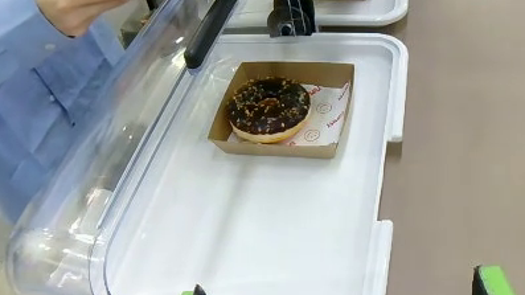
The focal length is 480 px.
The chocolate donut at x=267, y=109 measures 9 centimetres across.
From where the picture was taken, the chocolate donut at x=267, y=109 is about 52 centimetres away.
